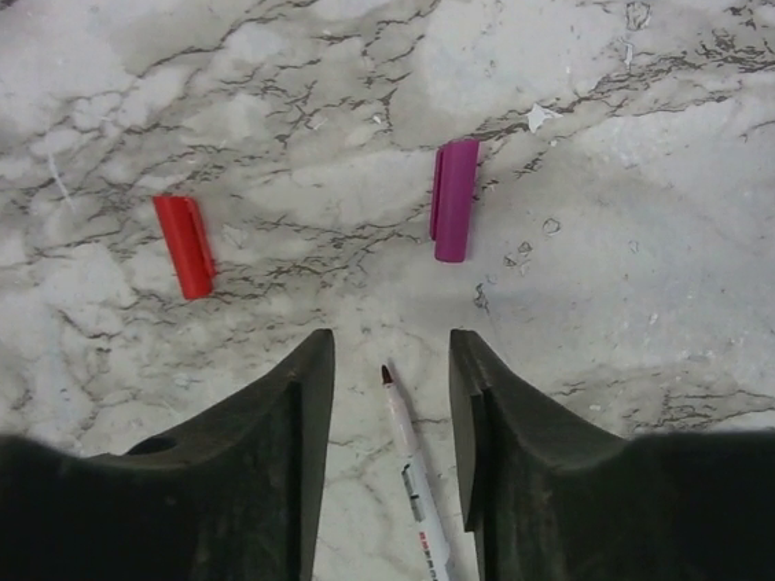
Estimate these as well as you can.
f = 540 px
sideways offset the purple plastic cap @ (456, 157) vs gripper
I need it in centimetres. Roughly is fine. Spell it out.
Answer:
right two centimetres
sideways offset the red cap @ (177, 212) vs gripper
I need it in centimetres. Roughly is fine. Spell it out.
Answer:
left eight centimetres
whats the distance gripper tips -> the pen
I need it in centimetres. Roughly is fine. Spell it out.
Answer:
eleven centimetres
